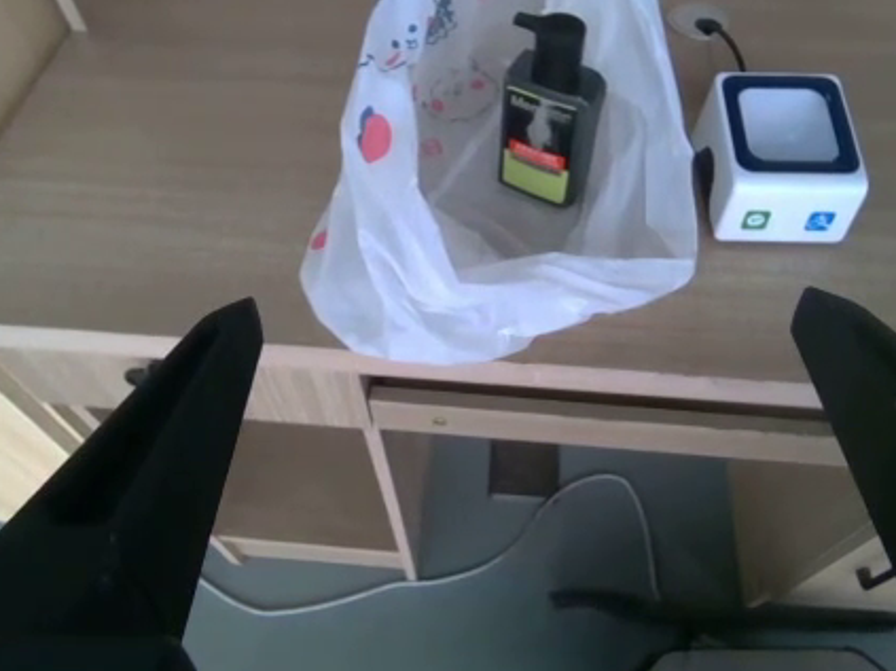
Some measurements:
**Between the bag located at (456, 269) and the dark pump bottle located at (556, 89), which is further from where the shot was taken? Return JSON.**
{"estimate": "dark pump bottle"}

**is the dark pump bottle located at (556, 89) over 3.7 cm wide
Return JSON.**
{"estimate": true}

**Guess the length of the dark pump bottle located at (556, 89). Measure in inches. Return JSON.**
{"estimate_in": 5.1}

